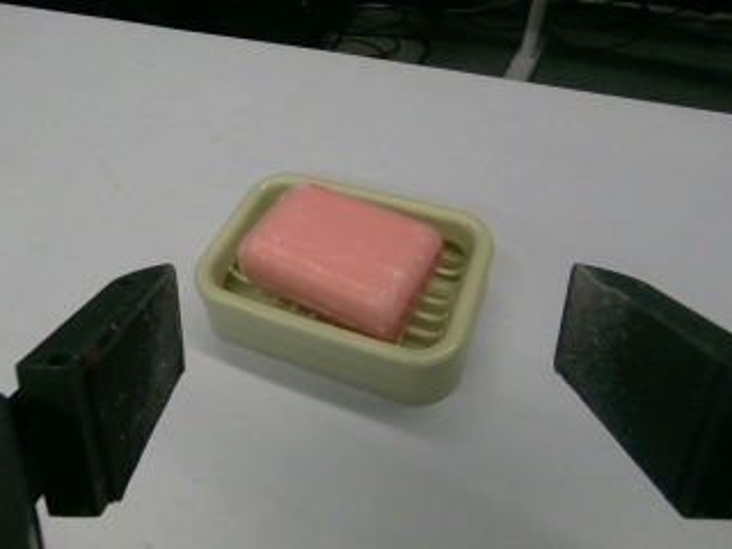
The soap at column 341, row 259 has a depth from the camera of 8.0 inches.
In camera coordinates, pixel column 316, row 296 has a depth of 7.9 inches.
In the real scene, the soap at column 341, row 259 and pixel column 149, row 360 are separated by 5.0 inches, point to point.
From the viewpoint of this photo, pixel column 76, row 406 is 2.4 inches away.
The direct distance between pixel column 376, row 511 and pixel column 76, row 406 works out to 5.9 inches.
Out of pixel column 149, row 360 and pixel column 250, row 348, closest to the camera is pixel column 149, row 360.
